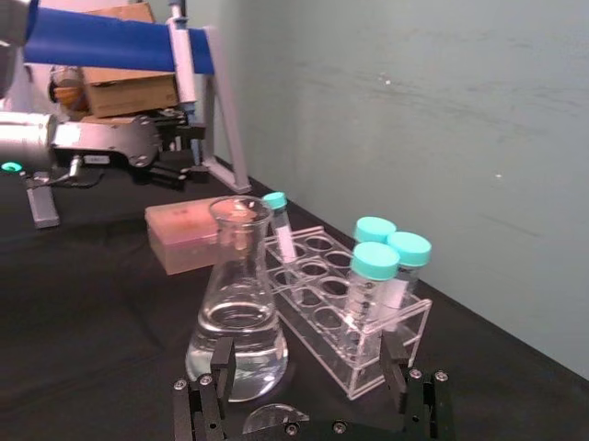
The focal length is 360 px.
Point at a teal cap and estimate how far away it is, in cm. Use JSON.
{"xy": [375, 261], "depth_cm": 26.0}
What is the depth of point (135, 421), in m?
0.262
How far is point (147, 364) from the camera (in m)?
0.307
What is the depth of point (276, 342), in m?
0.289
